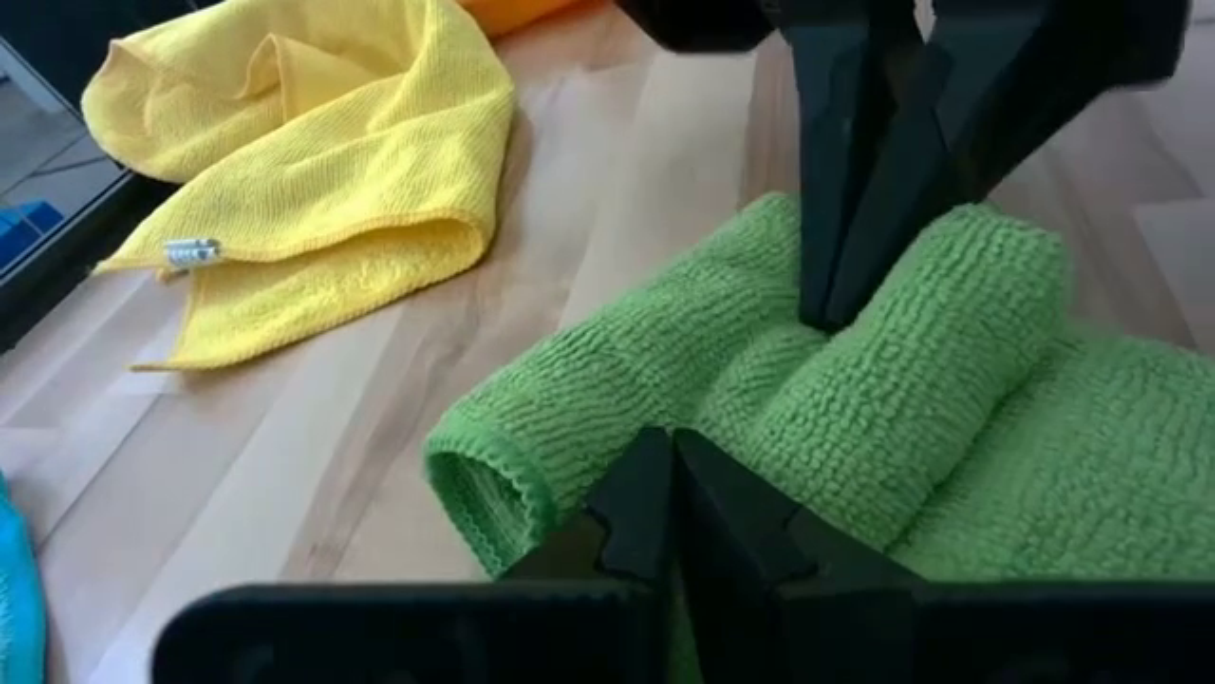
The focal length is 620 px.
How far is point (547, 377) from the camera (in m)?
0.10
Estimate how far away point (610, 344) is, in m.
0.11
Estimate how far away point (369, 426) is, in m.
0.16
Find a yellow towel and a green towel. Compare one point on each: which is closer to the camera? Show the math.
Yellow towel: at (317, 107), depth ≈ 26.8 cm
Green towel: at (990, 434), depth ≈ 9.7 cm
Compare the depths: 9.7 < 26.8
Answer: green towel
